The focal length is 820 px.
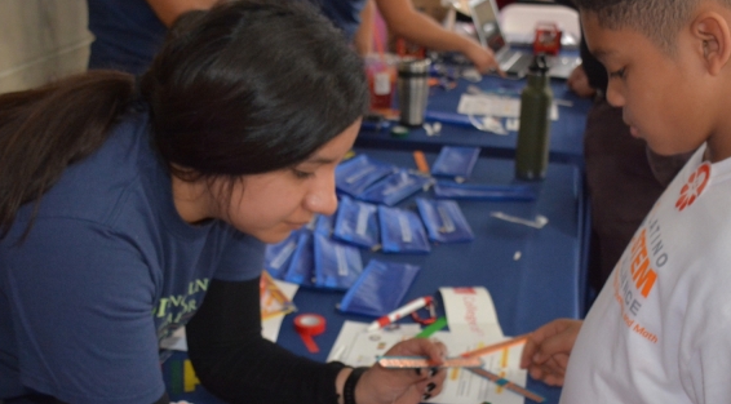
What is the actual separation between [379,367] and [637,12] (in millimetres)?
632

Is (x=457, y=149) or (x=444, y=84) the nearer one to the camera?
(x=457, y=149)

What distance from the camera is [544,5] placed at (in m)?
5.52

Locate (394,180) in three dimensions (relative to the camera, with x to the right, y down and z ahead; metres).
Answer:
(0.08, -0.06, 2.18)

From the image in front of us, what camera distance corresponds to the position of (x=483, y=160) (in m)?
2.42

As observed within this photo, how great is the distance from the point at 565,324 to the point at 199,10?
752 millimetres

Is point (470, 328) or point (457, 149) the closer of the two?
point (470, 328)

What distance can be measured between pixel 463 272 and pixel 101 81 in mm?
883

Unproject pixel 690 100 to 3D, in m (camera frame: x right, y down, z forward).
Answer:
(0.39, -0.12, 0.98)

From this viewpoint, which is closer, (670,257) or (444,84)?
(670,257)

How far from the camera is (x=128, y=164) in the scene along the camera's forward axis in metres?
1.04

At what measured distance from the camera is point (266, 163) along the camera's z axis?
1.01 meters

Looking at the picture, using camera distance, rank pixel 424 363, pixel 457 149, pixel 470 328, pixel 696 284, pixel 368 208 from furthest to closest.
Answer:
1. pixel 457 149
2. pixel 368 208
3. pixel 470 328
4. pixel 424 363
5. pixel 696 284

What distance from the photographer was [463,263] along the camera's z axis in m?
1.76

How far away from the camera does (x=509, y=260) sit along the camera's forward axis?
1771 millimetres

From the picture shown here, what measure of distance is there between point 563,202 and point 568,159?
38 centimetres

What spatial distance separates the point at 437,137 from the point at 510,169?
31cm

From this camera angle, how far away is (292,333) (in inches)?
59.4

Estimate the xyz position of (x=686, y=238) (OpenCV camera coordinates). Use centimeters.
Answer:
(37, 4, 94)

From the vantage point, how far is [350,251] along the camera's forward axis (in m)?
1.78

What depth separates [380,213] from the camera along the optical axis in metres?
1.96

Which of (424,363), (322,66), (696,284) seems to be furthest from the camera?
(424,363)

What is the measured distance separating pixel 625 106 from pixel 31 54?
5.86 feet
